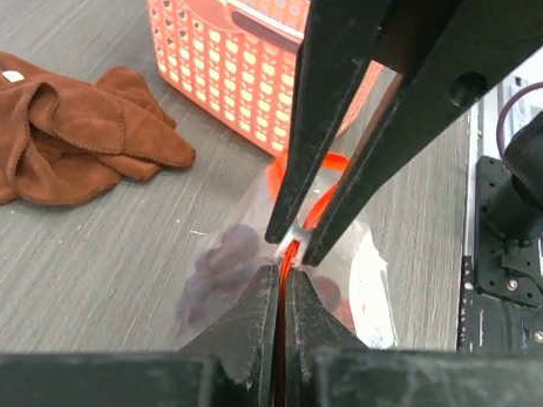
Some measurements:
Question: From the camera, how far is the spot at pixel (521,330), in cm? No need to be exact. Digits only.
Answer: 44

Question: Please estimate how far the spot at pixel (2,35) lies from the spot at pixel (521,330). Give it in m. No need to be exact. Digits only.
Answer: 0.68

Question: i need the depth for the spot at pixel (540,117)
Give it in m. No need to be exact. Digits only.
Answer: 0.41

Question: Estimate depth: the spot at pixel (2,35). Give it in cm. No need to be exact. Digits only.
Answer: 58

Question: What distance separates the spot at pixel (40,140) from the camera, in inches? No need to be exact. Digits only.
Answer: 18

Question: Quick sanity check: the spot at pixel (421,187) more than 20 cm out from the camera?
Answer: Yes.

